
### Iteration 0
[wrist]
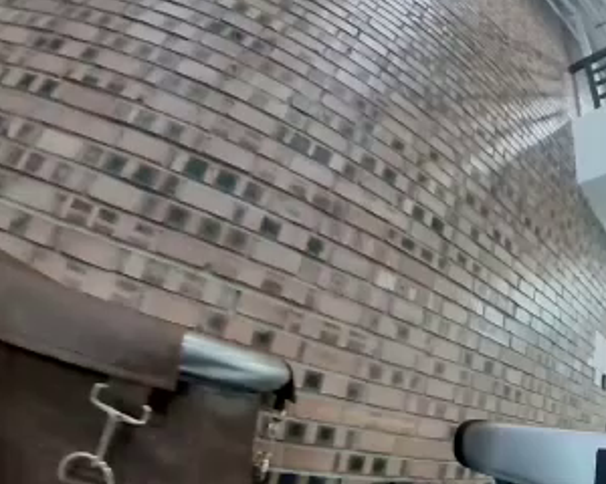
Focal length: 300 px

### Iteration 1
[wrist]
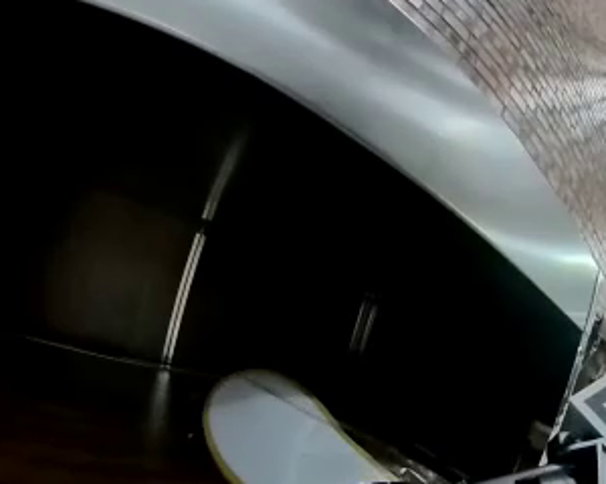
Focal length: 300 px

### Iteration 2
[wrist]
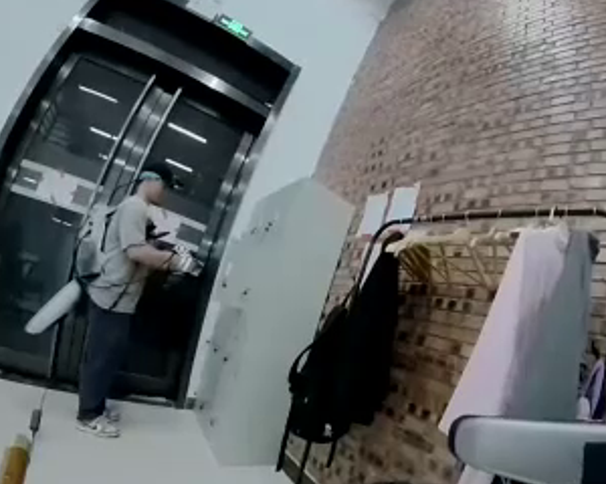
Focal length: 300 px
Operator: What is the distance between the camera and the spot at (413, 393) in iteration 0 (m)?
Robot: Close to 0.719 m.
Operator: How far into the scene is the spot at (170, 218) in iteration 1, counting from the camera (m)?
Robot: 0.490 m.
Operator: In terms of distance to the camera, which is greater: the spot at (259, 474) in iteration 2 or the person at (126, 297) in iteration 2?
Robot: Probably the person at (126, 297) in iteration 2.
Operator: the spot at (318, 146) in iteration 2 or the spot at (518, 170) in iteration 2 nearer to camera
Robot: Looks like the spot at (518, 170) in iteration 2.
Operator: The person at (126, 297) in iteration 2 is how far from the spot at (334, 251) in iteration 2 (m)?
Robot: Best guess: 1.293 m.
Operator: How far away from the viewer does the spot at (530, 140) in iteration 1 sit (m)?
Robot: Its depth is about 1.010 m.
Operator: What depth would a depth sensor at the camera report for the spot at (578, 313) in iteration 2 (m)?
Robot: Estimated at 0.394 m.
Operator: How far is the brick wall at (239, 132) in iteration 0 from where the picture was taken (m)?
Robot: Maybe 0.784 m.
